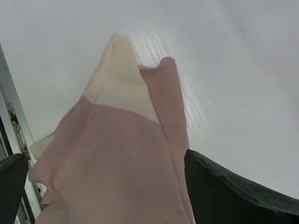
Robot, is the pink fabric located at (x=113, y=183) under 10 inches from your finger tips? True or false?
=> True.
